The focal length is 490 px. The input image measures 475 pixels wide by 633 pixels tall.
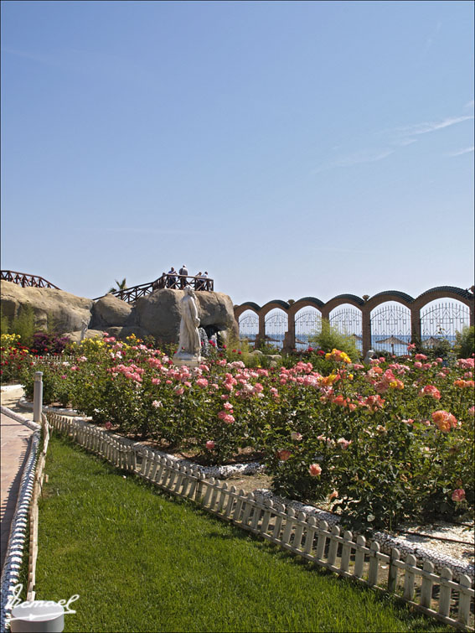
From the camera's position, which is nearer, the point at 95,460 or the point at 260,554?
the point at 260,554

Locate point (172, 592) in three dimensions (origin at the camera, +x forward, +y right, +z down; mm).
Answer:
(3041, -402, 1696)

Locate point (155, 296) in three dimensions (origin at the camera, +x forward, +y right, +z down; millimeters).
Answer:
(22000, -3654, -895)

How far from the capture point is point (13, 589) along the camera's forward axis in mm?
2908

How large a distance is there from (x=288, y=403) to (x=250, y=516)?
130 centimetres

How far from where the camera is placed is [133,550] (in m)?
3.60

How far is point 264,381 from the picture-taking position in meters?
6.85

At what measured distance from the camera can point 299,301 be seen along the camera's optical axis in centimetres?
2356

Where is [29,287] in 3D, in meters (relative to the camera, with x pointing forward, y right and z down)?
(20.48, -8.61, -1.18)

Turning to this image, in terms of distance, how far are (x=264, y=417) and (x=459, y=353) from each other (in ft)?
42.2

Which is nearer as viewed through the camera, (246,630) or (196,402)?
(246,630)

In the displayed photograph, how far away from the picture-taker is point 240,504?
4.08 m

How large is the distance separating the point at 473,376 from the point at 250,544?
10.6 feet

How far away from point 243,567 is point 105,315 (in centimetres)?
2036

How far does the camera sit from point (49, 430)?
798 cm

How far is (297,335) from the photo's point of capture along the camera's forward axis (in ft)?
78.8

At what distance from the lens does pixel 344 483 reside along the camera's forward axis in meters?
3.77

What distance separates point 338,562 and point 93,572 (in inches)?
65.3

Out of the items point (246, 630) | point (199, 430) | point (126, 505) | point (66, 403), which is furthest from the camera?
point (66, 403)

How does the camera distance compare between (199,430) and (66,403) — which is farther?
(66,403)

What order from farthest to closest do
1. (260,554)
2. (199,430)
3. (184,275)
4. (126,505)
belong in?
(184,275), (199,430), (126,505), (260,554)

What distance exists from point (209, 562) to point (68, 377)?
7.83 meters

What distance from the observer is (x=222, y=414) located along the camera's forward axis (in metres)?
5.18
